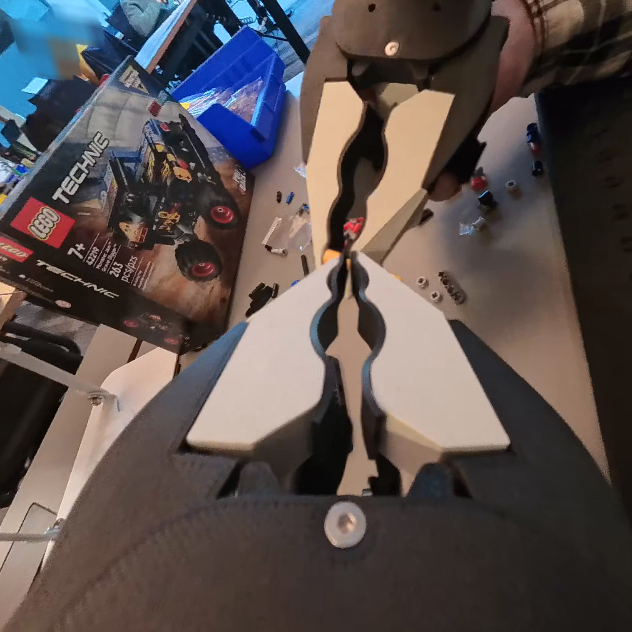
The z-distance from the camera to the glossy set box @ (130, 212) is 32.1 centimetres.
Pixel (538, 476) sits 5.7 centimetres from the camera.
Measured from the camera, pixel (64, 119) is 293.5 centimetres away.
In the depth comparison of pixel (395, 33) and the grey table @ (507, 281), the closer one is pixel (395, 33).
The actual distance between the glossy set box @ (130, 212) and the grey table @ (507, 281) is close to 32.4 centimetres.
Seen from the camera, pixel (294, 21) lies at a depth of 303.4 centimetres.
